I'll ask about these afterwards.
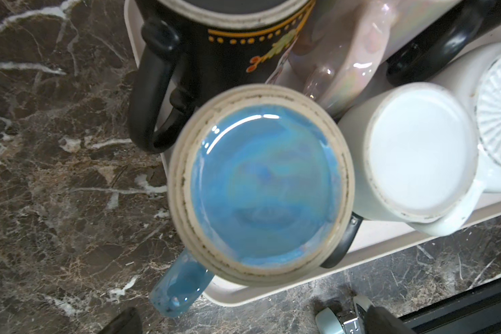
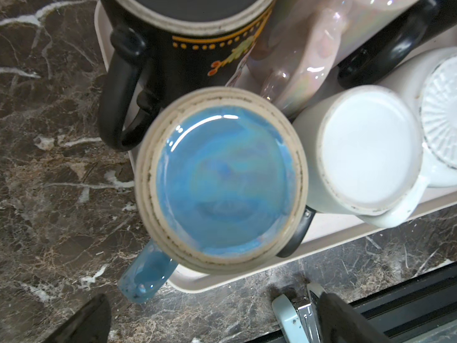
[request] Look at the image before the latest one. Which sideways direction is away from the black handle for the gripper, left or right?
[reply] left
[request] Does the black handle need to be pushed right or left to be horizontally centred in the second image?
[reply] left
